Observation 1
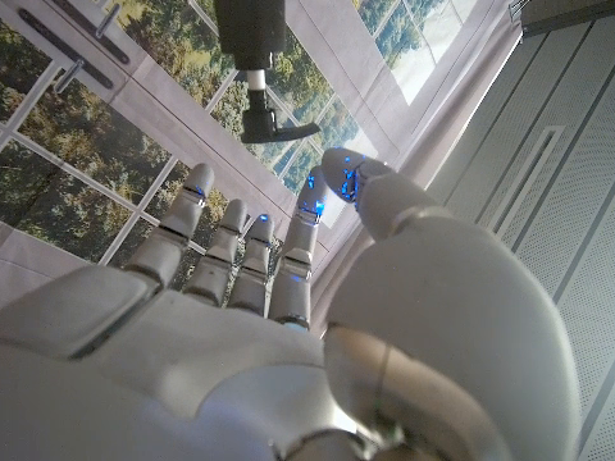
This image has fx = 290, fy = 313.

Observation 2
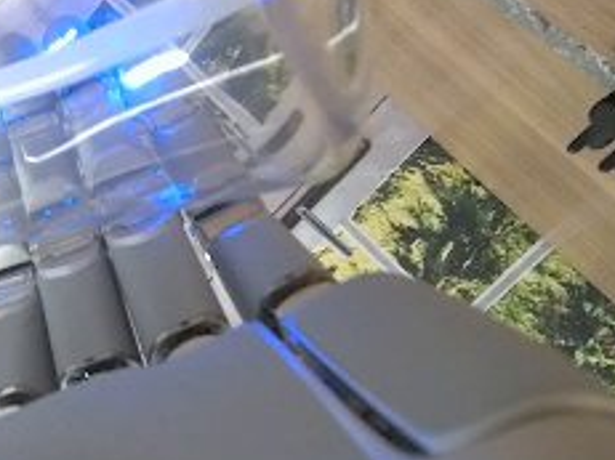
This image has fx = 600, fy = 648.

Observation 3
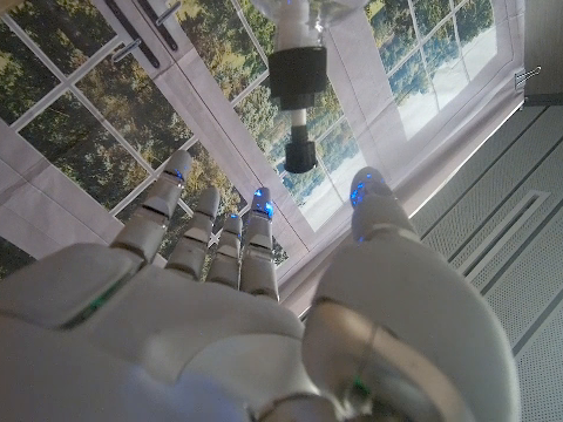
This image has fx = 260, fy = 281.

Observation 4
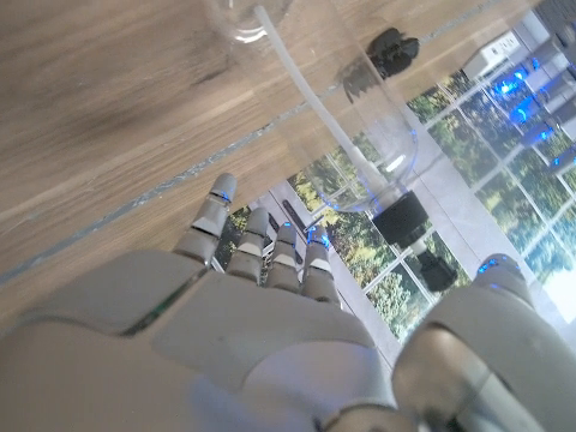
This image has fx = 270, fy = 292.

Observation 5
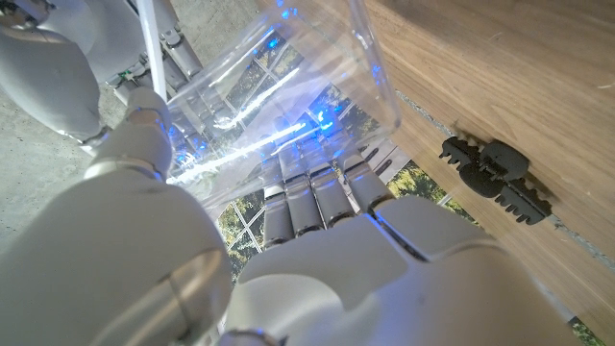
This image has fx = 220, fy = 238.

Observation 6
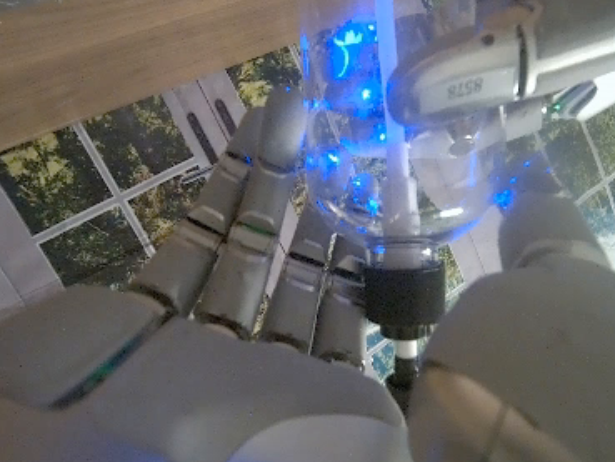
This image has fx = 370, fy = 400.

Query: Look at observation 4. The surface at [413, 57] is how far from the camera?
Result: 0.337 m
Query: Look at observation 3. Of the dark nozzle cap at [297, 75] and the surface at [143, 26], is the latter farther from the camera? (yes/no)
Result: Yes
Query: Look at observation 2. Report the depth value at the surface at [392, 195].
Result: 0.568 m
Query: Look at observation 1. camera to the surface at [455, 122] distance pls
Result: 0.885 m
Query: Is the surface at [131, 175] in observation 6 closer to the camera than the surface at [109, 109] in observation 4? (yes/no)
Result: No
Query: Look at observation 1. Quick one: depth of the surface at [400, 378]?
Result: 0.051 m
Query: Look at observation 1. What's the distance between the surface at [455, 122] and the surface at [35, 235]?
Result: 1.026 m
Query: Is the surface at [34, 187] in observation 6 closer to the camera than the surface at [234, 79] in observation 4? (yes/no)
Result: No
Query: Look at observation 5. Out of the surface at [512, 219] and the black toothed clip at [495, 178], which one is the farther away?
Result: The surface at [512, 219]
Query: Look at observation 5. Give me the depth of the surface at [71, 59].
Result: 0.129 m
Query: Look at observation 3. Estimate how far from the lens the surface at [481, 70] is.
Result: 0.861 m
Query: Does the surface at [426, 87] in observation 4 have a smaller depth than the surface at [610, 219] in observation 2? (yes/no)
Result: No
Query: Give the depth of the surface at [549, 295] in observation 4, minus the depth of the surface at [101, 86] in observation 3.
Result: 0.121 m
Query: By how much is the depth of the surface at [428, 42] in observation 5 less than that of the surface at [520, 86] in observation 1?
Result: 1.529 m
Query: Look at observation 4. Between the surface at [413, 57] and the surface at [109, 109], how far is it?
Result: 0.338 m
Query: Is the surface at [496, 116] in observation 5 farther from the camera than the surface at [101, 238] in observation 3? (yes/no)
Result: No
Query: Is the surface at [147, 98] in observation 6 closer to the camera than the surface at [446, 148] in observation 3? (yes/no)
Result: Yes
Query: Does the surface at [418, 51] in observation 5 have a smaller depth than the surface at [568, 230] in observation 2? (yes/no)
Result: Yes
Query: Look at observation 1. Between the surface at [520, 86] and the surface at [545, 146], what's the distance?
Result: 0.481 m
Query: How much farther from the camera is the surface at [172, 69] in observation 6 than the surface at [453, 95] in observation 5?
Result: 0.298 m
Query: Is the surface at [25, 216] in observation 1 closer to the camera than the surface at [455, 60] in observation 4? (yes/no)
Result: Yes
